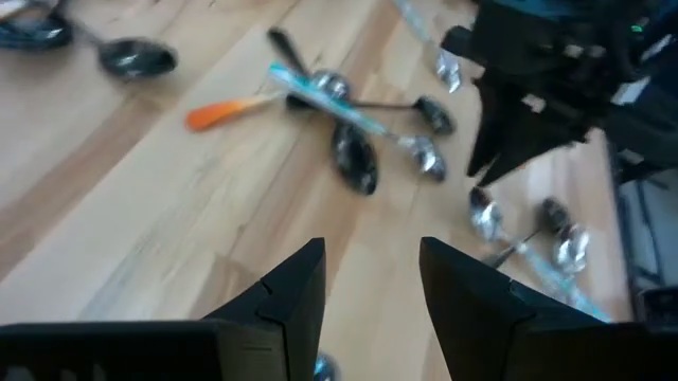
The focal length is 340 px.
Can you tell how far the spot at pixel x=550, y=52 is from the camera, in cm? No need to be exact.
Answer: 19
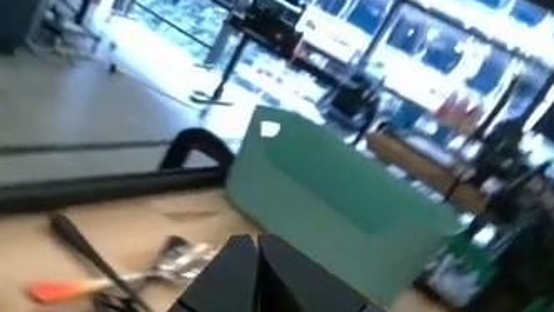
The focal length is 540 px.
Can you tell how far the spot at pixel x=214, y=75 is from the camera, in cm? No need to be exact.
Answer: 500
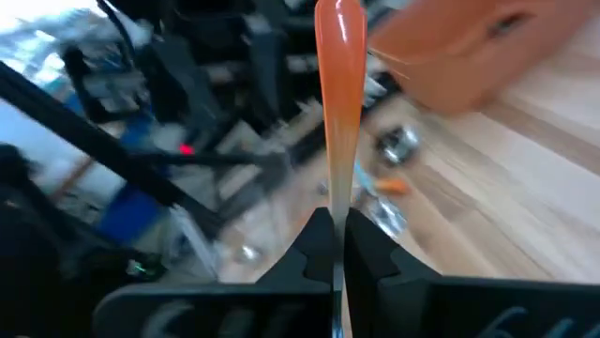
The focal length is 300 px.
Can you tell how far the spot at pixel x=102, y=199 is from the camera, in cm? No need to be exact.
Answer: 269
